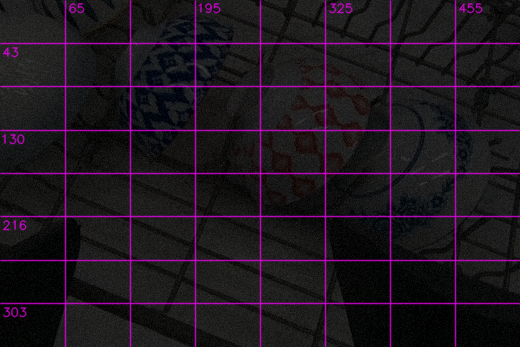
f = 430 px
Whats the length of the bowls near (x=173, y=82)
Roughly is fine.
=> Around 10 centimeters.
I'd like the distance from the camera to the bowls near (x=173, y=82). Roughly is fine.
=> Around 27 centimeters.
